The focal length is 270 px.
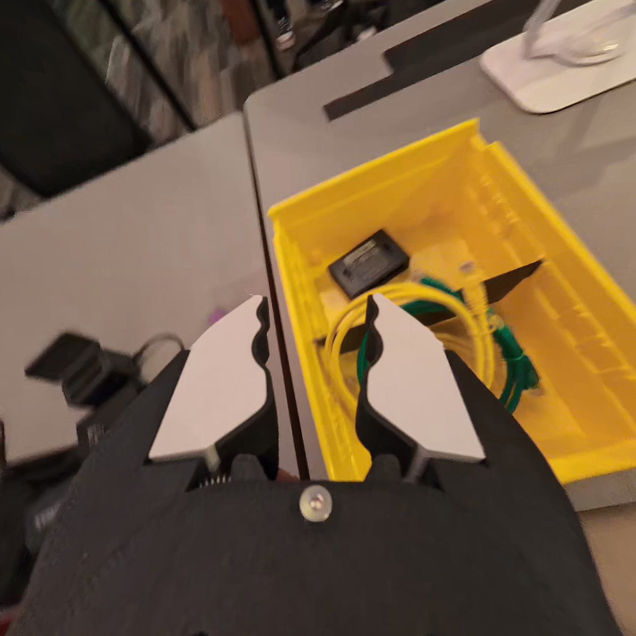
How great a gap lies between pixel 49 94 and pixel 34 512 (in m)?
0.965

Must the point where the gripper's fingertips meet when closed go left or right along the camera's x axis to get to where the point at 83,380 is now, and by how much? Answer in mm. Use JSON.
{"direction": "left", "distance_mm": 313}

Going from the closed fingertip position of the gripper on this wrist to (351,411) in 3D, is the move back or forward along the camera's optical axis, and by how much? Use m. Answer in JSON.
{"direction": "forward", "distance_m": 0.113}

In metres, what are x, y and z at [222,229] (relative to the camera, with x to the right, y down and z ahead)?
(-0.159, -0.149, 0.447)

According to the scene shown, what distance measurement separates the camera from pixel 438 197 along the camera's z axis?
0.309m

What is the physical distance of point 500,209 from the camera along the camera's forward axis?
0.795 feet

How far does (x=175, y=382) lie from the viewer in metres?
0.078

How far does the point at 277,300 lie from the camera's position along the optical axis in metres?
0.384

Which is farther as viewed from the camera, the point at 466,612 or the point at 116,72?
the point at 116,72

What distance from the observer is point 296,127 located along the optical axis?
0.477m

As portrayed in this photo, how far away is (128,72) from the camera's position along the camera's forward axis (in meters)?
2.480

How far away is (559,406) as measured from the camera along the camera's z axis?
0.236 metres

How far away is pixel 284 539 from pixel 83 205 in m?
0.802

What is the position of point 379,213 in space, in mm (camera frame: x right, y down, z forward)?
(72, -122, 310)

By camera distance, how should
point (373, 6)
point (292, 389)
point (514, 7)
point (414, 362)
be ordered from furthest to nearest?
point (373, 6), point (514, 7), point (292, 389), point (414, 362)

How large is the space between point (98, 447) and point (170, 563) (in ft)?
0.116

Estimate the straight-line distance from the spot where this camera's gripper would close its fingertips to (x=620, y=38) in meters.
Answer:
0.563

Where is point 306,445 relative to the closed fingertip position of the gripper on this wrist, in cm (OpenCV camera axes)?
(-1.2, 14.7, 14.4)

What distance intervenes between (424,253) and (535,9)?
18.26 inches

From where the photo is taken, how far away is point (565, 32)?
0.376 m

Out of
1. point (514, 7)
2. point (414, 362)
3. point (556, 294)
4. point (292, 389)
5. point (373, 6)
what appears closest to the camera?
point (414, 362)

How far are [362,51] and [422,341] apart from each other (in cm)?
65.1

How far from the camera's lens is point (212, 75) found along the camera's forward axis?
2.033 metres

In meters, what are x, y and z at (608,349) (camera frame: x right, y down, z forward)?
(0.197, 0.022, 0.181)

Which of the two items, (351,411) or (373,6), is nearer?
(351,411)

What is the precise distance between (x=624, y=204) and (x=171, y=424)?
1.463ft

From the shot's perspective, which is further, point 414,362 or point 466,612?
point 414,362
